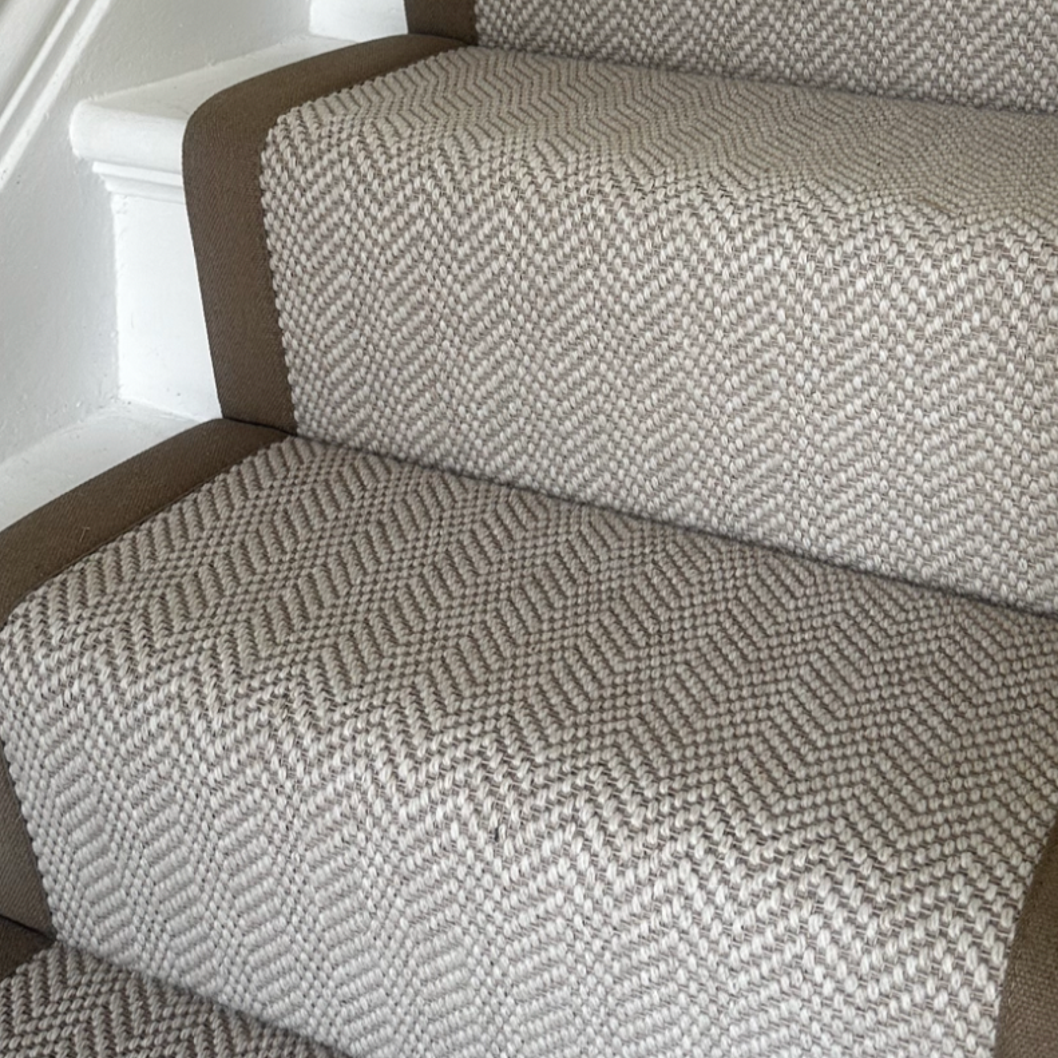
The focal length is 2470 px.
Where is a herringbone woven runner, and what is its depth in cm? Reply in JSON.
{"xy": [569, 817], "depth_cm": 108.2}
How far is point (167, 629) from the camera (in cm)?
119.4
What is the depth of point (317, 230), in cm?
135.6
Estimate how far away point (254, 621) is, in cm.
119.2
